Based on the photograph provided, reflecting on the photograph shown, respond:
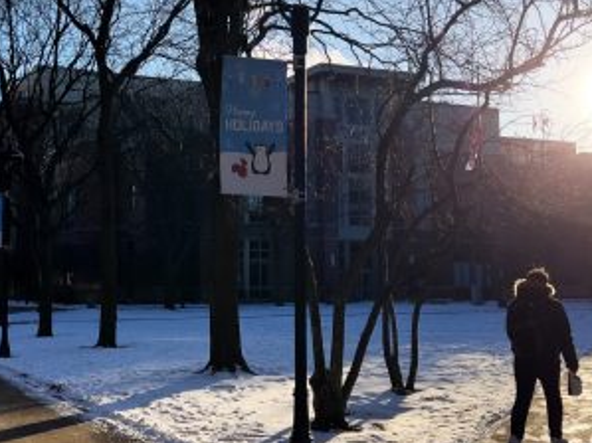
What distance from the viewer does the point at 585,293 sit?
219 ft

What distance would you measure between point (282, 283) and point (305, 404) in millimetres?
54427

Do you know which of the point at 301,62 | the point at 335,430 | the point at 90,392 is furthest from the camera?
the point at 90,392

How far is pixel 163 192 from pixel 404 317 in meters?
17.1

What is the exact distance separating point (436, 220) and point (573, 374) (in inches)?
343

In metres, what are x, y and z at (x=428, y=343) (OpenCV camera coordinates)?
(3.39, 3.12, 25.90)

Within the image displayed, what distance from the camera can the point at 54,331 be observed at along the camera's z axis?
30.9 meters

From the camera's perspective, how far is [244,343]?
25289 millimetres

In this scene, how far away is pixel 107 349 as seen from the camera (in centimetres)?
2216

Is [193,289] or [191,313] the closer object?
[191,313]

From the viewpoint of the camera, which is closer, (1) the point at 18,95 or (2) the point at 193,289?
(1) the point at 18,95

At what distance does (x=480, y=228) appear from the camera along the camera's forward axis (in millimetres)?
16161

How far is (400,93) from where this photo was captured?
13.9 m

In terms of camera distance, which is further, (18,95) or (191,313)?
(191,313)

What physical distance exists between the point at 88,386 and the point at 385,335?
4452 mm

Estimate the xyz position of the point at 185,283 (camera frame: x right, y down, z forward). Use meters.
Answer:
(-7.24, 4.05, 64.49)

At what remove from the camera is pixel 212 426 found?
35.4 ft

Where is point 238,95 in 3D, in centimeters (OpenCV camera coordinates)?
(-49, -106, 831)

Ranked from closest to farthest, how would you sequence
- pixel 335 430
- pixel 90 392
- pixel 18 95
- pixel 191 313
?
pixel 335 430
pixel 90 392
pixel 18 95
pixel 191 313

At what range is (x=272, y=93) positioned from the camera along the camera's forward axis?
335 inches

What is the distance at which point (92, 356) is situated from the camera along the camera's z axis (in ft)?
65.9

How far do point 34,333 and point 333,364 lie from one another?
21.4m

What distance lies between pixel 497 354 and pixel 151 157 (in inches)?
1413
